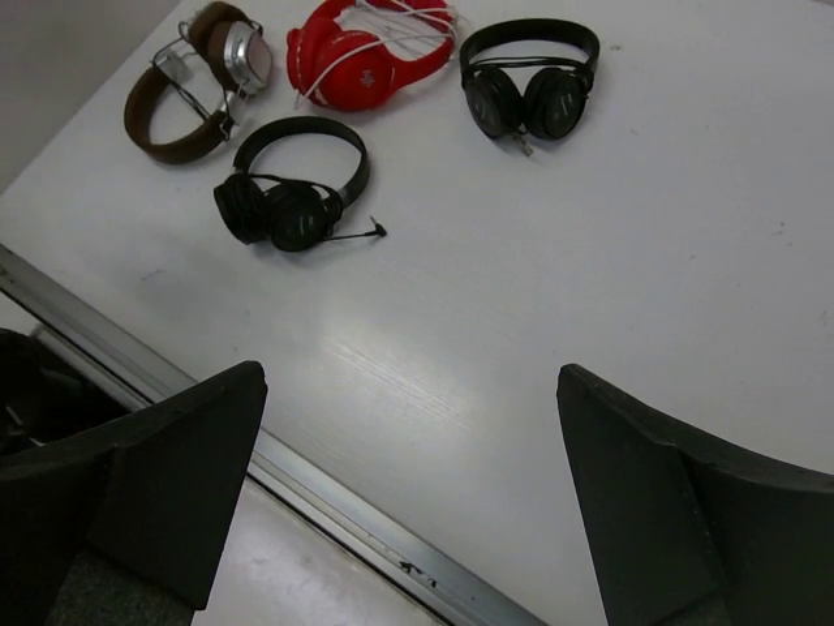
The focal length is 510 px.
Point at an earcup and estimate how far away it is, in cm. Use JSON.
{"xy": [493, 98], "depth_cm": 50.2}
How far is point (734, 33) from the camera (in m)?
0.56
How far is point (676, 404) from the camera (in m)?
0.43
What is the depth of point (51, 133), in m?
0.65
